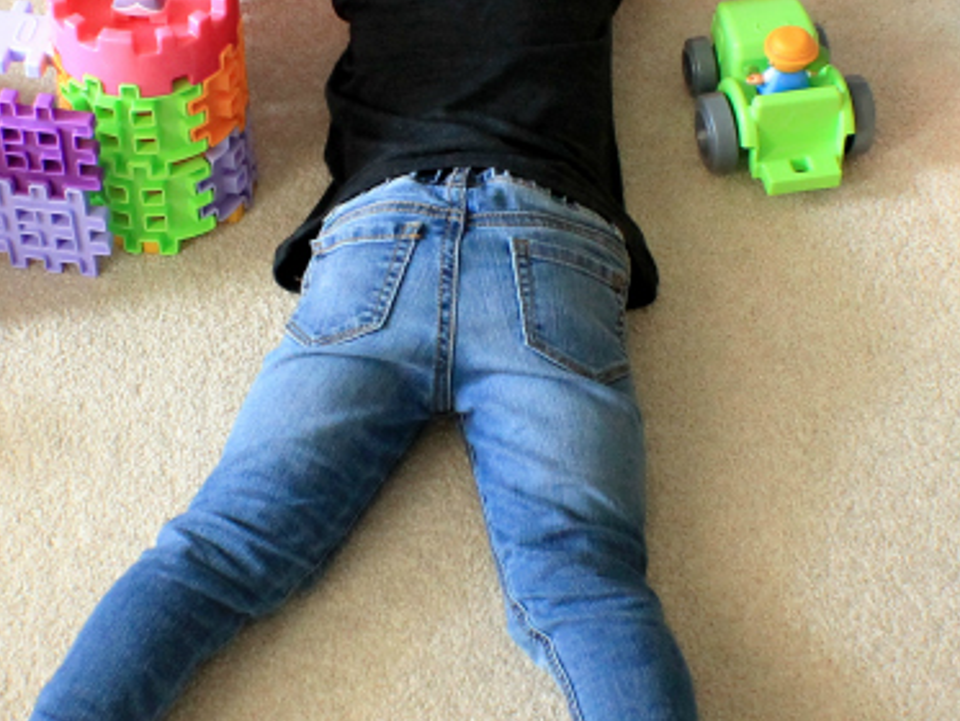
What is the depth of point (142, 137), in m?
1.55
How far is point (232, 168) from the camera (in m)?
1.65
